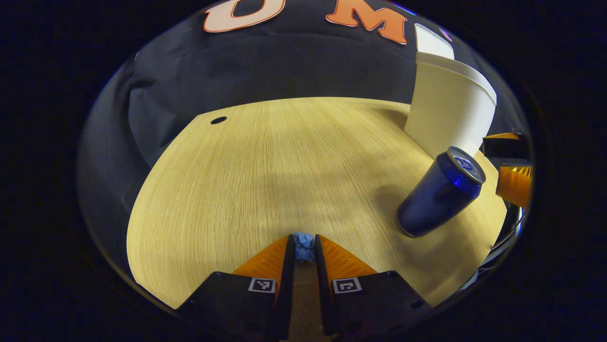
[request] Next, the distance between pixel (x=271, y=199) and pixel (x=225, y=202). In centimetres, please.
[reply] Approx. 5.5 centimeters.
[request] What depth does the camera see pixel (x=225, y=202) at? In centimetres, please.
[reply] Approx. 15.4 centimeters.
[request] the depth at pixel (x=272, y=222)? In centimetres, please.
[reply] Approx. 13.9 centimeters.
